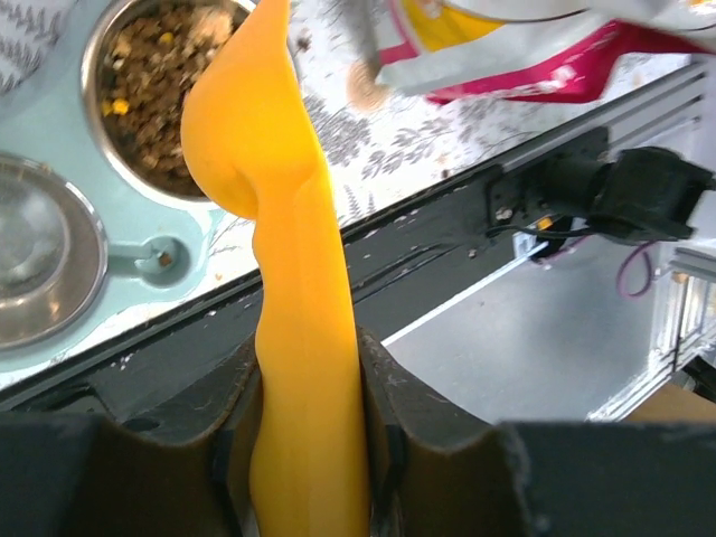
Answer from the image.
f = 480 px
Prompt: distance from camera to the point at 510,135?
[A] 0.517 metres
[B] 0.899 metres
[C] 2.713 metres
[D] 1.561 metres
Response: A

Prompt: Camera-to-point at 573,29 range?
[A] 0.274 metres
[B] 0.535 metres
Response: A

Prompt: between the point at 382,115 and the point at 82,328 which is further from camera
[A] the point at 82,328
[B] the point at 382,115
Response: B

Prompt: what depth is the point at 366,112 at
[A] 0.411 metres
[B] 0.243 metres
Response: A

Prompt: From this vantage point, how far off is the point at 248,238?
[A] 0.242 metres
[B] 0.385 metres
Response: B

Prompt: Tell me the distance from the viewpoint to the point at 695,87.
[A] 0.682 metres
[B] 0.971 metres
Response: A

